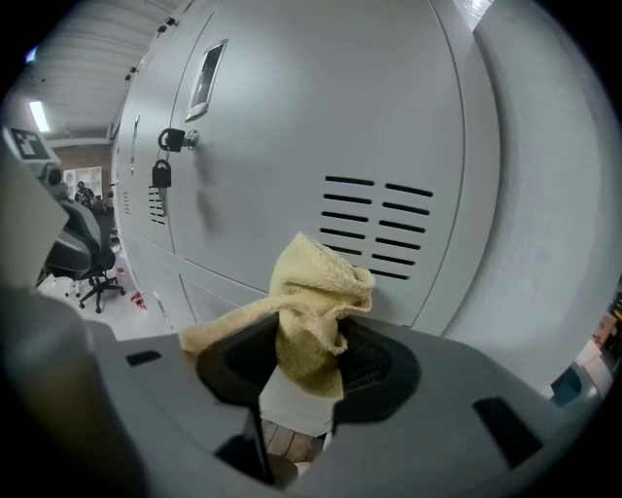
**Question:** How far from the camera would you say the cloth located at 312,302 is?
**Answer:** Its depth is about 0.080 m.

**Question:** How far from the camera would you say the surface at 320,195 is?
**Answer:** Its depth is about 0.090 m.

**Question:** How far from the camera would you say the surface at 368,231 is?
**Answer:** Its depth is about 0.087 m.

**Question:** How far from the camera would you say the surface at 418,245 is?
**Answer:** Its depth is about 0.080 m.

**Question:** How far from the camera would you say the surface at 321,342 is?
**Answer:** Its depth is about 0.073 m.

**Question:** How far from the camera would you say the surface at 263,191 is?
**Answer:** Its depth is about 0.100 m.

